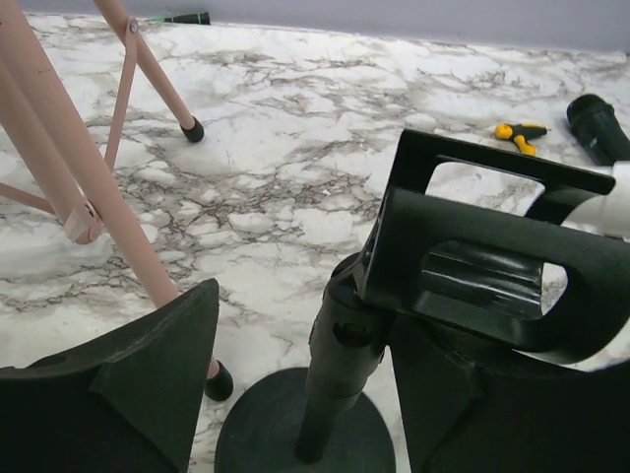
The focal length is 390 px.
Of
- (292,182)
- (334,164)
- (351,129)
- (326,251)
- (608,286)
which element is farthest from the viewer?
(351,129)

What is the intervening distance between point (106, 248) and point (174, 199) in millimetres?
72

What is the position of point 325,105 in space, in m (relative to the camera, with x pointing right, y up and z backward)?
(0.009, 0.163, -0.464)

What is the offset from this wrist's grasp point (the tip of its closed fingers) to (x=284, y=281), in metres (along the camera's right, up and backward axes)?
(-0.021, -0.014, -0.173)

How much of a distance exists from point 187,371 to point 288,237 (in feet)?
0.783

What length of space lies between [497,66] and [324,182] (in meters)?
0.402

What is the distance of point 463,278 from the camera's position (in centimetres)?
9.5

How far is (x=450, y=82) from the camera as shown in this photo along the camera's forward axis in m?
0.545

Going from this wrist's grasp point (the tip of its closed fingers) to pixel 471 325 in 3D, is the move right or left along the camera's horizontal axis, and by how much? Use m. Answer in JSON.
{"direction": "right", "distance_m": 0.043}

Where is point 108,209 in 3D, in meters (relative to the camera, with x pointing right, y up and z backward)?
(-0.090, 0.014, -0.164)

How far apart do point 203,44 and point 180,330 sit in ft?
1.610

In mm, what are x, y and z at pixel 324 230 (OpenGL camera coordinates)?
(6, 10, -358)

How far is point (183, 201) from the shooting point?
1.147 feet

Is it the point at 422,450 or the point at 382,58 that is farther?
the point at 382,58

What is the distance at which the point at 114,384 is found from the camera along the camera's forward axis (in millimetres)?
72

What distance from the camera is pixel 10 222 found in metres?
0.309

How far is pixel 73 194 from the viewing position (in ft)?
0.823

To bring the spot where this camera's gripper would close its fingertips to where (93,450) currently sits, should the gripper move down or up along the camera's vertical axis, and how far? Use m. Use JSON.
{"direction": "down", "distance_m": 0.018}

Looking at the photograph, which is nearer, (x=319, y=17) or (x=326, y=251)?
(x=326, y=251)

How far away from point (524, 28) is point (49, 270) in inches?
29.67

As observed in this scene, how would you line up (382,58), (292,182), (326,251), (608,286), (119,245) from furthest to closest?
1. (382,58)
2. (292,182)
3. (326,251)
4. (119,245)
5. (608,286)

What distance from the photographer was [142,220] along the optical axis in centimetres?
33.1

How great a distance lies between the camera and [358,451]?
242 millimetres

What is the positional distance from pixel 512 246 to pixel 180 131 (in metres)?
0.385

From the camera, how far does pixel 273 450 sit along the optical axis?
0.235 m

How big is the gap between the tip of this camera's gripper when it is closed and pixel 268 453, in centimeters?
14.2

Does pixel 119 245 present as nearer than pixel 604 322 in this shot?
No
